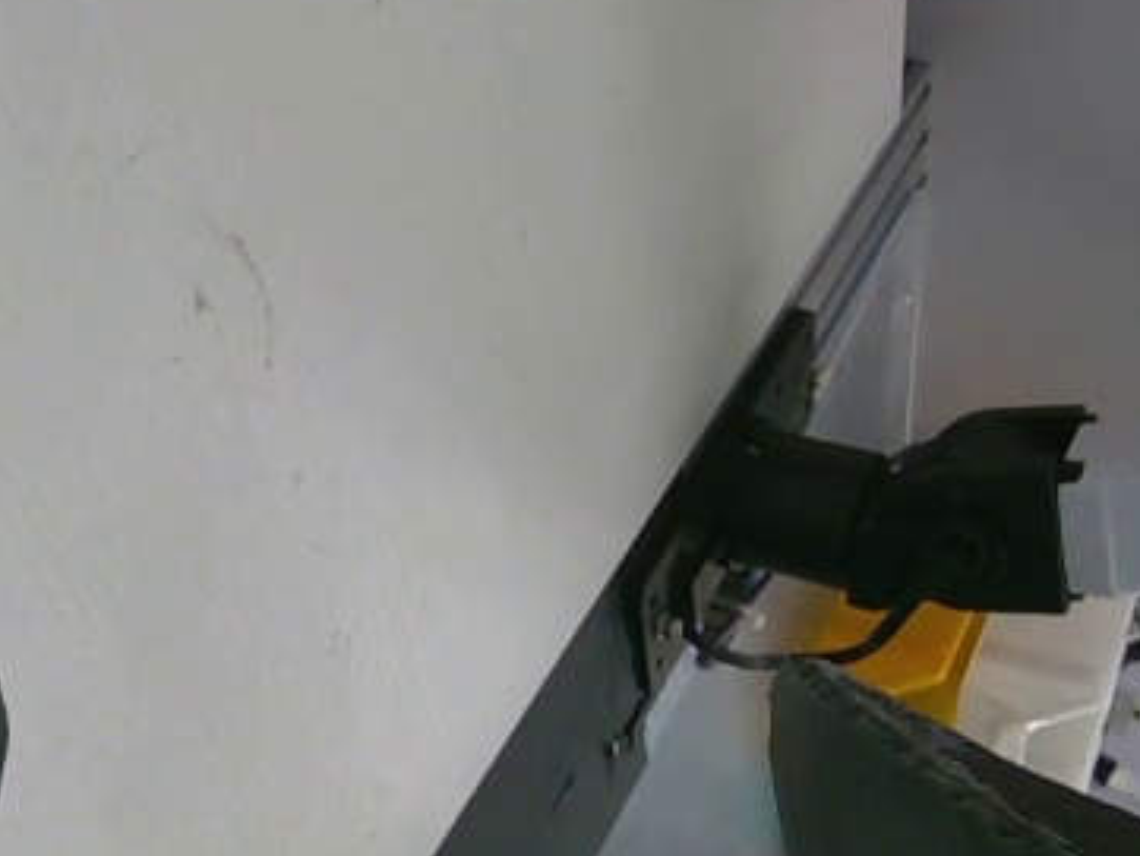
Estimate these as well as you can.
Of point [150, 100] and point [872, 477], point [872, 477] is higher.
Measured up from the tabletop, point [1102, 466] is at 0.150 meters.
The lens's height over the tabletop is 0.188 meters.
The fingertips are 0.117 meters off the tabletop.
